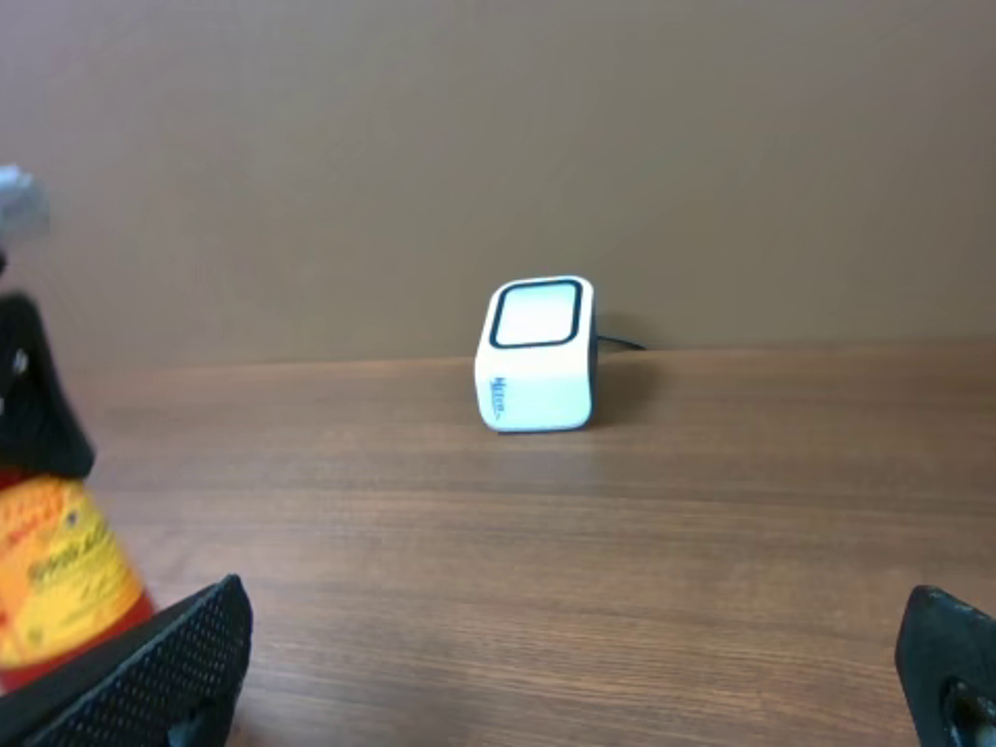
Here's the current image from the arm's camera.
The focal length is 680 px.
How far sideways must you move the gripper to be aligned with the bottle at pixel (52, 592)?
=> Left 8.5 in
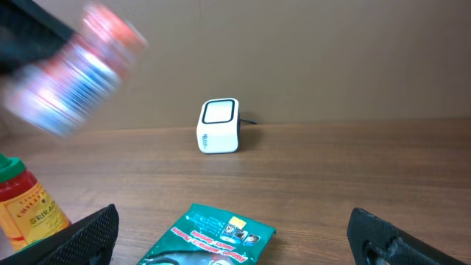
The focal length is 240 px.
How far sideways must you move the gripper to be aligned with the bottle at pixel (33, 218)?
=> Left 9.0 in
